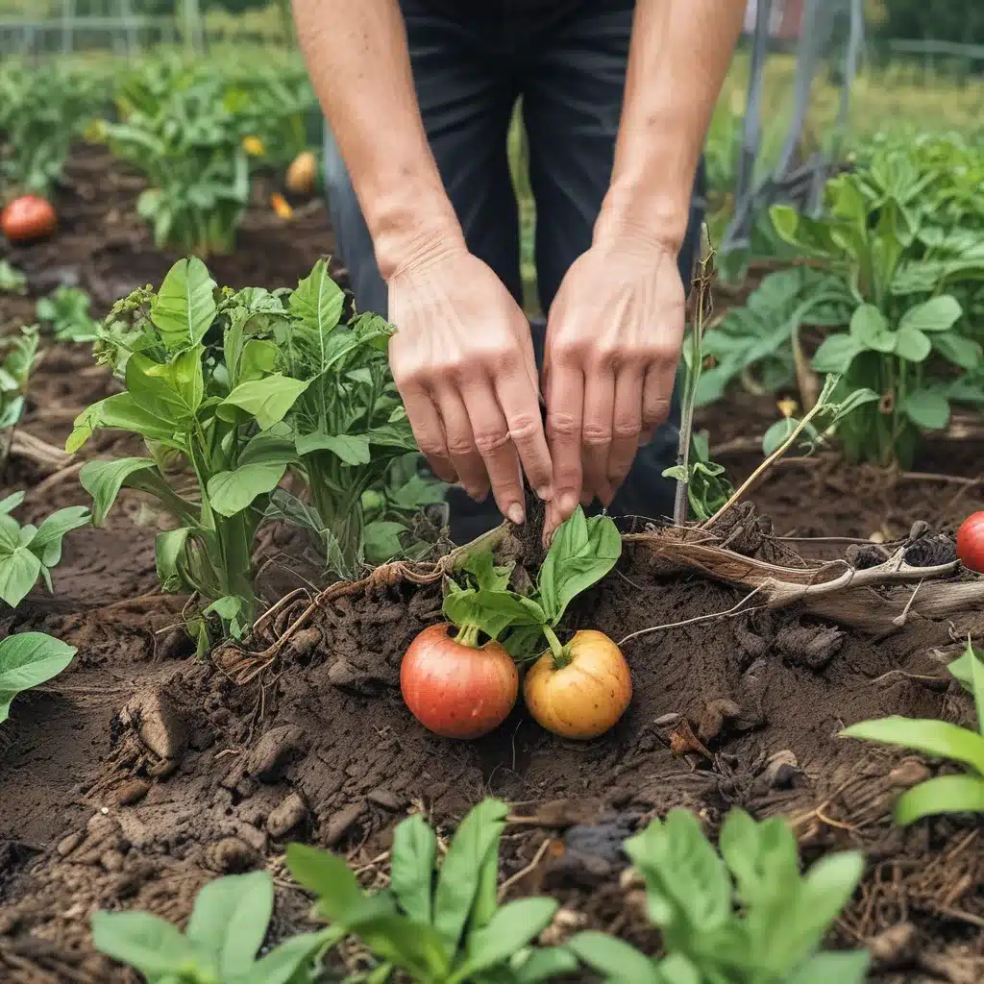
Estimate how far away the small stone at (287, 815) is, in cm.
55.8
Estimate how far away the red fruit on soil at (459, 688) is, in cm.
58.2
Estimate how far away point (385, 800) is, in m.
0.570
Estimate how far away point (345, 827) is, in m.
0.552
